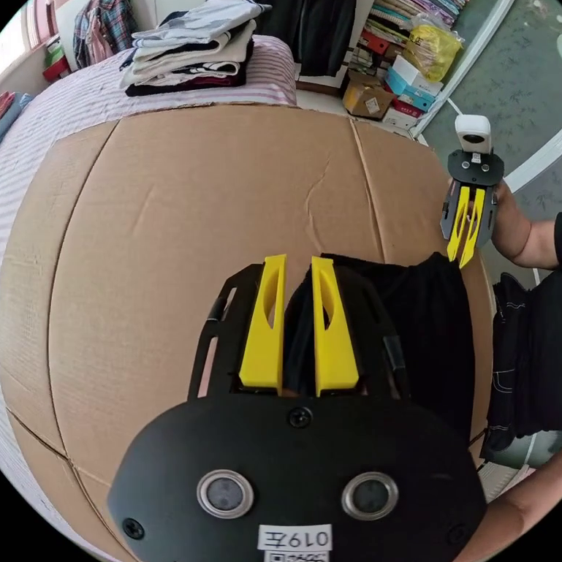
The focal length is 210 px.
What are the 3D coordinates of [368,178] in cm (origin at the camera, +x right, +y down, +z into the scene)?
(15.7, -18.1, 31.8)

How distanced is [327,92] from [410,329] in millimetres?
2110

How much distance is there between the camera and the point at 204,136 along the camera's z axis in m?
0.305

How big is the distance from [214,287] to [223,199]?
13.0 cm

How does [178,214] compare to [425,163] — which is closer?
[178,214]

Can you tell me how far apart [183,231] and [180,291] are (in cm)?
8.4

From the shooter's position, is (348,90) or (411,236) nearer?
(411,236)

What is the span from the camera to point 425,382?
0.765 feet

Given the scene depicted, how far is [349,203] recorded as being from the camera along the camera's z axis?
30.0cm

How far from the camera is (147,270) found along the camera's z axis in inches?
9.81

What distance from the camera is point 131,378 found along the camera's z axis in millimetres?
215

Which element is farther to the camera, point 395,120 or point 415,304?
point 395,120

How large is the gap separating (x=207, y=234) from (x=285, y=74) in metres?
0.606

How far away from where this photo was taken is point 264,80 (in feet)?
1.295

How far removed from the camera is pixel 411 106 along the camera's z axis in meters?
1.163

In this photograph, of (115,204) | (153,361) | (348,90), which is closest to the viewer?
(153,361)

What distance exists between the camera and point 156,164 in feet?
0.936

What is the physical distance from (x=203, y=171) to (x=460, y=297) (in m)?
0.463

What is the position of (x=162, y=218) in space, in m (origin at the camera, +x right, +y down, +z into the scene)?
(-0.176, -0.087, 0.266)

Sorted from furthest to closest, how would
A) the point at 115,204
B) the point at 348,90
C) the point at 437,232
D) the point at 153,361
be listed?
1. the point at 348,90
2. the point at 437,232
3. the point at 115,204
4. the point at 153,361

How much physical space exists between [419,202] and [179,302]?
44.1cm

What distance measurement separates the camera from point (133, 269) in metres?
0.247

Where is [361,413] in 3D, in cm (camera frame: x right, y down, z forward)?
(2.2, 3.9, 5.0)
